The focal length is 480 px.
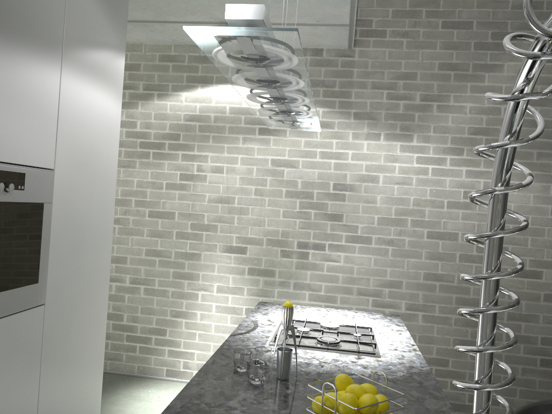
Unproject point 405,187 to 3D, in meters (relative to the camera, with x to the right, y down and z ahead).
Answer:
(1.08, -0.16, 4.01)

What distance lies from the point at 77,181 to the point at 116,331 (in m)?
2.09

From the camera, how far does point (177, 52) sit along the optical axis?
14.0 feet

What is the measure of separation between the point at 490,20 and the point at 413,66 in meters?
0.71

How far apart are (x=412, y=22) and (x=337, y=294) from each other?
7.77 ft

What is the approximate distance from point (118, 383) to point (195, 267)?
1.17 m

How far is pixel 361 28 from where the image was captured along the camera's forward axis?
406 cm

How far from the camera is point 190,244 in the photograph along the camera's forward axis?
13.9 feet

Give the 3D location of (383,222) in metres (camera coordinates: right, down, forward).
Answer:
(0.91, 0.13, 4.03)

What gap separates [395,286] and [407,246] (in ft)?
1.16

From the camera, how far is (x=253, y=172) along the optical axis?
4.18m

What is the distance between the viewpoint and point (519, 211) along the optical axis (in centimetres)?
388

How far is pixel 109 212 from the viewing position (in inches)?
122

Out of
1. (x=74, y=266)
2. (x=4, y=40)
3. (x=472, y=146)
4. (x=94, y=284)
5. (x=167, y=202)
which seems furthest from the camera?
(x=167, y=202)

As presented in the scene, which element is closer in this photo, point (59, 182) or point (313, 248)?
point (59, 182)

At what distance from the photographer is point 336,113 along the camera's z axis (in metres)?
4.09

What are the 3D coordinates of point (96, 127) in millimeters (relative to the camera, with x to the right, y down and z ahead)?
(-1080, -477, 2871)

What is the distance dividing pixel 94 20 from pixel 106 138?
69cm

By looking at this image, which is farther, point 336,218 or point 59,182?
point 336,218

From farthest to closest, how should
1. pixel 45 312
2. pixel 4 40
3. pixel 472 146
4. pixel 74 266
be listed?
pixel 472 146, pixel 74 266, pixel 45 312, pixel 4 40

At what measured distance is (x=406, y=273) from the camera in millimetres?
3998

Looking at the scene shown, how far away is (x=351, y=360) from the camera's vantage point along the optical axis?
2034mm

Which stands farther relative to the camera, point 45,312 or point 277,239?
point 277,239
